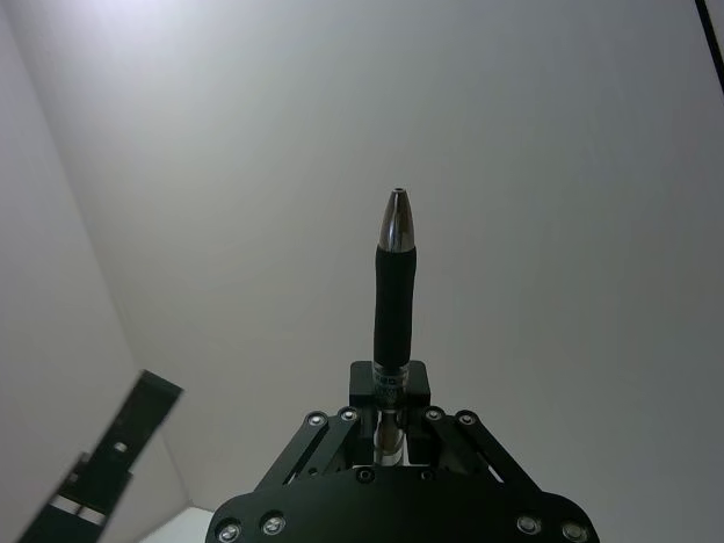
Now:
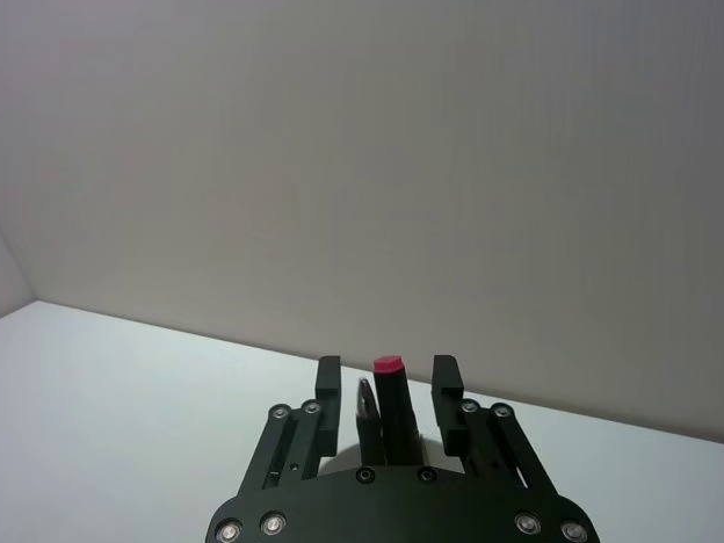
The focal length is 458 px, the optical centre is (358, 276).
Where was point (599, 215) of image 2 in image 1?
[656, 433]
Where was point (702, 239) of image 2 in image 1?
out of view
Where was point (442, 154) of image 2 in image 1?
[512, 386]
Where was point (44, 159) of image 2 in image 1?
[205, 390]
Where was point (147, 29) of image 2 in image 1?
[284, 304]
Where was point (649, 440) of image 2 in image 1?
out of view
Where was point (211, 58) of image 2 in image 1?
[329, 322]
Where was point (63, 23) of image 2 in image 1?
[227, 302]
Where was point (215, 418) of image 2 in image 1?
out of view
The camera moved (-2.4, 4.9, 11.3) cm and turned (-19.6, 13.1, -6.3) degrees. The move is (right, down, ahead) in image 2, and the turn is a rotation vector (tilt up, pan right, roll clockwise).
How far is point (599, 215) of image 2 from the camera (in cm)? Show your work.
Match in image 1: (656, 433)
Lens distortion: small
With the camera's turn undone = (656, 433) rotated by (19.6, -13.1, 6.3) degrees = (504, 284)
Shift in x = 504 − 599 = -95 px
Pixels from centre = 504 − 358 = 146 px
Depth = (focal length × move right − pixels from centre × move ahead) ÷ shift = (458 × (-2.4) − 146 × 11.3) ÷ (-95) = (-1099.2 − 1649.8) ÷ (-95) = -2749 ÷ (-95) = 28.9 cm
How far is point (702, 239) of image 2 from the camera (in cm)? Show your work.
Match in image 1: out of view, so can't triangulate
Depth by eye ≈ 27.5 cm
